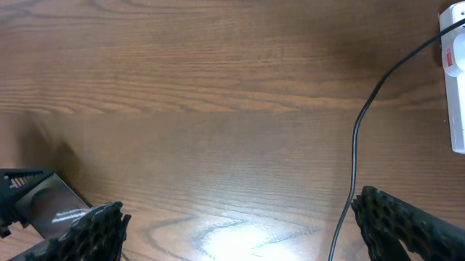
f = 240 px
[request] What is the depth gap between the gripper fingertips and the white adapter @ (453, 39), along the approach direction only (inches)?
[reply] 9.9 in.
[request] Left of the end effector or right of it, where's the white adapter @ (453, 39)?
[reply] Right.
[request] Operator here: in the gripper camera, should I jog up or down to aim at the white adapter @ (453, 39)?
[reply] Up.
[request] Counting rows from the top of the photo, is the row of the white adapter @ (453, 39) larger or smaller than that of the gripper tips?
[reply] Smaller.
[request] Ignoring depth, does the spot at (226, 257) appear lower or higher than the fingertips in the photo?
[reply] Lower.
